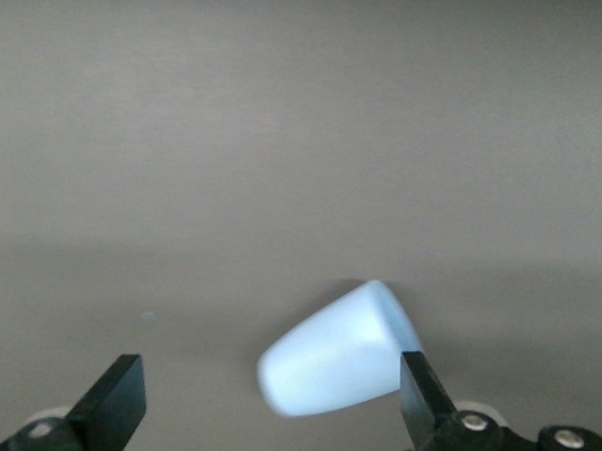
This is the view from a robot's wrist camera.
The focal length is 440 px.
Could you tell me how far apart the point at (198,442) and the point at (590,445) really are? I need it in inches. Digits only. 14.6
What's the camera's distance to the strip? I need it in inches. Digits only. not in view
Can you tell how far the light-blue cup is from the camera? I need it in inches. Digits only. 12.7
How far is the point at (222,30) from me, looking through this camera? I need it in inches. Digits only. 14.0
